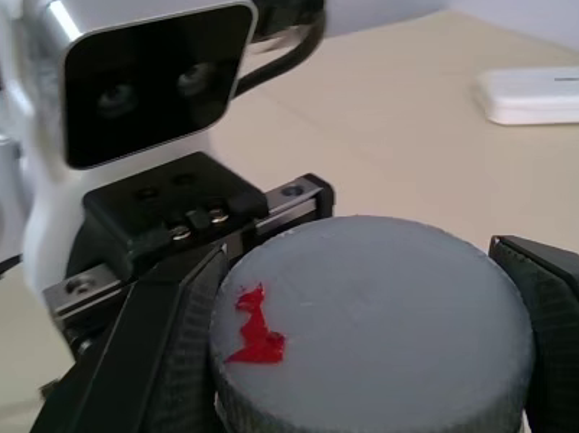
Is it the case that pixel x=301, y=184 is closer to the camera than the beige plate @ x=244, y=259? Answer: I don't see the beige plate anywhere in the frame.
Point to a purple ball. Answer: I can't see the purple ball here.
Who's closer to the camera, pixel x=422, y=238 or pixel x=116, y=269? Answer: The closer one is pixel x=422, y=238.
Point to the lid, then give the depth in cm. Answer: x=376, y=347, 8.0 centimetres
